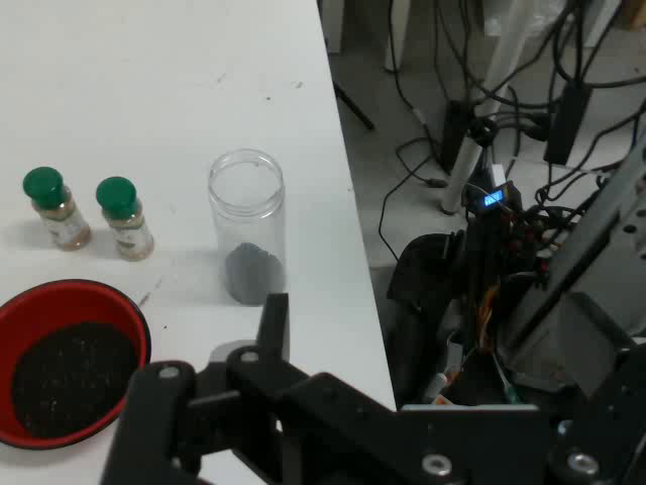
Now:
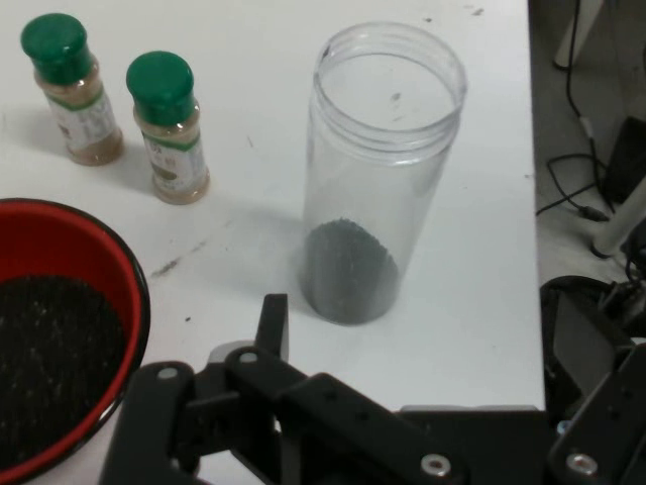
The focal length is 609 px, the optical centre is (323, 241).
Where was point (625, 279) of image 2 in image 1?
[465, 227]
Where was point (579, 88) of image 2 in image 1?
[407, 85]
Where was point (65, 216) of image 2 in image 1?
[80, 286]
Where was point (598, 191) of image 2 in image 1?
[438, 164]
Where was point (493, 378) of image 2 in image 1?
[349, 313]
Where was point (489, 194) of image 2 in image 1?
[328, 206]
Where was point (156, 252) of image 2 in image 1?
[134, 292]
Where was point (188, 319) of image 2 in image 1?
[165, 327]
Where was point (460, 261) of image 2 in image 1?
[319, 251]
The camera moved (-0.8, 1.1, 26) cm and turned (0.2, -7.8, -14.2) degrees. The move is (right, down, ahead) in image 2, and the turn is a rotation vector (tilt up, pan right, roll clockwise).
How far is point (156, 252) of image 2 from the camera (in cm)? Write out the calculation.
In image 1: (134, 292)
Lens distortion: small
Corrected for the turn = (134, 292) rotated by (-0.2, 7.8, 14.2) degrees = (214, 256)
Disparity in x = 214 - 156 = 58 px
Pixels from centre = 214 - 323 = -109 px
Depth = (focal length * move right - pixels from centre * move ahead) / disparity = (609 * (-0.8) - (-109) * 26) / 58 = (-487.2 - (-2834)) / 58 = 2346.8 / 58 = 40.5 cm
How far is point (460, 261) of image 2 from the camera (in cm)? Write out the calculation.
In image 1: (319, 251)
Lens distortion: small
Corrected for the turn = (319, 251) rotated by (-0.2, 7.8, 14.2) degrees = (399, 262)
Disparity in x = 399 - 460 = -61 px
Pixels from centre = 399 - 323 = 76 px
Depth = (focal length * move right - pixels from centre * move ahead) / disparity = (609 * (-0.8) - 76 * 26) / (-61) = (-487.2 - 1976) / (-61) = -2463.2 / (-61) = 40.4 cm
